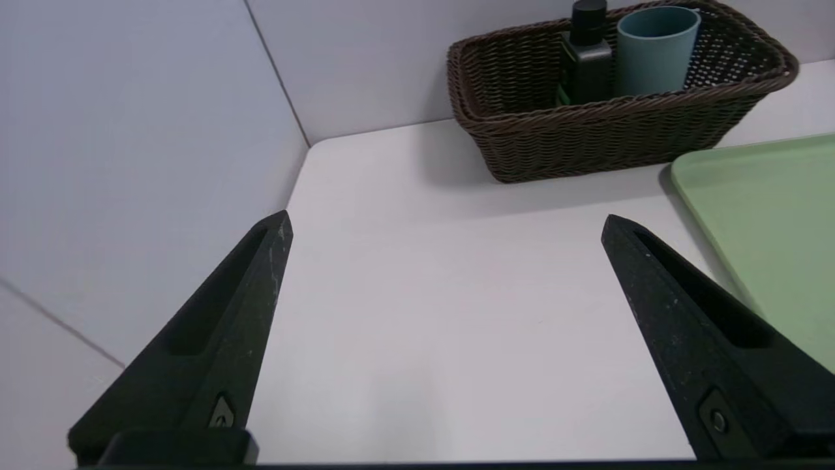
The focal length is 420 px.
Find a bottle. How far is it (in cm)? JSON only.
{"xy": [584, 87], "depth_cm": 42.5}
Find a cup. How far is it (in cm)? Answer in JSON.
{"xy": [653, 46], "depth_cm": 40.0}
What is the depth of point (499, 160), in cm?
44.0
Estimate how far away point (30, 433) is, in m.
0.232
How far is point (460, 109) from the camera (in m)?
0.405
